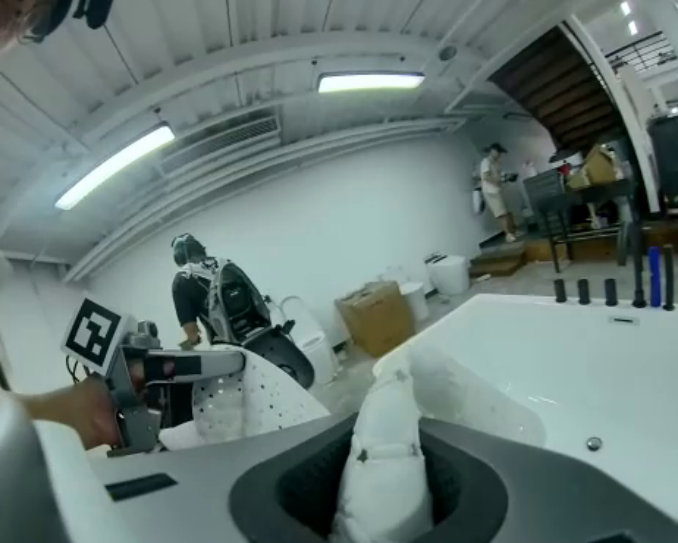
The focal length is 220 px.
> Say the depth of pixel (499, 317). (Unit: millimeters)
842 mm
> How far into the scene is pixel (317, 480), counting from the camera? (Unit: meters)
0.061 m
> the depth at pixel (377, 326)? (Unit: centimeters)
227.1 cm
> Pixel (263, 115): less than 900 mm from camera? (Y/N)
N
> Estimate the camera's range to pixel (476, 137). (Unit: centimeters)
389.0 cm
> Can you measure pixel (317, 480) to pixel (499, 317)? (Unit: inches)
42.7 in
